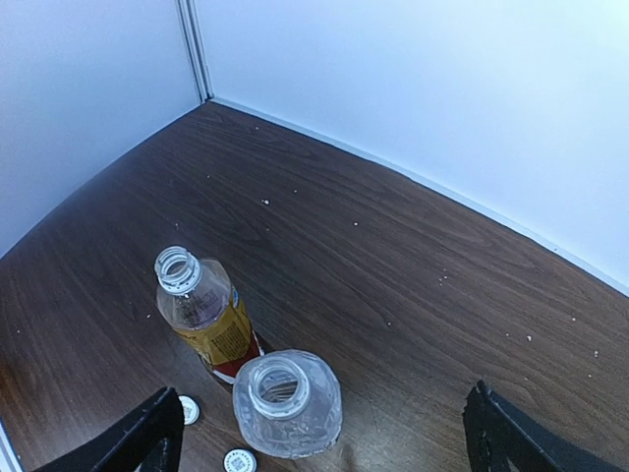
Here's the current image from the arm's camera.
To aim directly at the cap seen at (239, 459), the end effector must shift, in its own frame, down.
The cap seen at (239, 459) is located 250 millimetres from the end effector's fingertips.
